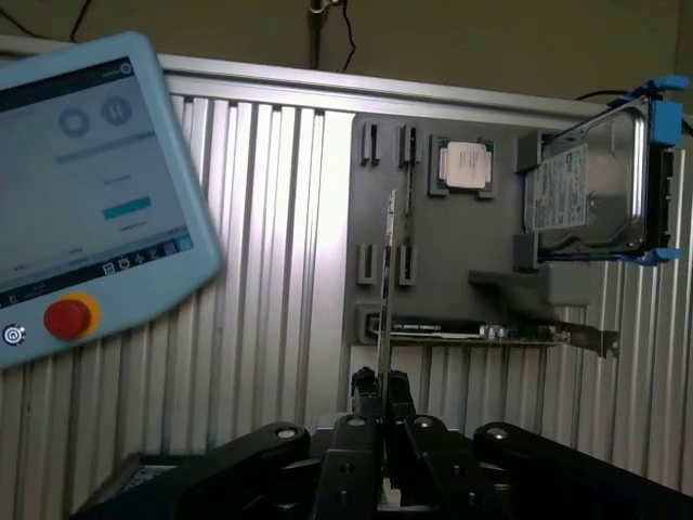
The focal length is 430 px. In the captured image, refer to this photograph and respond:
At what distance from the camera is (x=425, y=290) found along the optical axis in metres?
0.397

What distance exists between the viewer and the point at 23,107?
0.337m

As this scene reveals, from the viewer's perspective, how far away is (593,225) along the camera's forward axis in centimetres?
30.3

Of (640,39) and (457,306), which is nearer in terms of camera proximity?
(457,306)

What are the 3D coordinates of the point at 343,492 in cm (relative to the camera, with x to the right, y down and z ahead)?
(0.0, 4.1, 7.7)

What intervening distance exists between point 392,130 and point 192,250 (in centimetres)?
20.8

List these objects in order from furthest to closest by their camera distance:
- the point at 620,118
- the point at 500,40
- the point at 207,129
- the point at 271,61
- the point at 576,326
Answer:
1. the point at 500,40
2. the point at 271,61
3. the point at 207,129
4. the point at 576,326
5. the point at 620,118

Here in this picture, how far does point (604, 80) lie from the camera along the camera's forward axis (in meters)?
1.370

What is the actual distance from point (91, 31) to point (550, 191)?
136.0 centimetres

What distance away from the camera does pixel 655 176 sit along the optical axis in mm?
264

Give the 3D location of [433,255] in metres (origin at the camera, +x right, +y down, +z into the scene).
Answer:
(0.082, -0.009, 0.399)

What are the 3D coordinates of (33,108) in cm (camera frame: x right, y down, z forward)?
(-25.0, -12.5, 33.8)

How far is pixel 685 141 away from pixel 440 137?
27.4 centimetres

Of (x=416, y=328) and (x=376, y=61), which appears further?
(x=376, y=61)

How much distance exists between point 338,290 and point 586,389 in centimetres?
27.1

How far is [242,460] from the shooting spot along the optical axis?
8.9 cm

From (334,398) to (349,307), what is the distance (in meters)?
0.087

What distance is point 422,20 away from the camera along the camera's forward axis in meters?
1.306

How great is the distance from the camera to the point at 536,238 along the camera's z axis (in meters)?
0.371

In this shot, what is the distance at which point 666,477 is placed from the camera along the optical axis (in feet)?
1.423

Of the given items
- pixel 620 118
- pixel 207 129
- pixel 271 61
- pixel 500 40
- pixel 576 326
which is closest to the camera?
pixel 620 118

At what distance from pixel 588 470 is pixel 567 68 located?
1588 millimetres
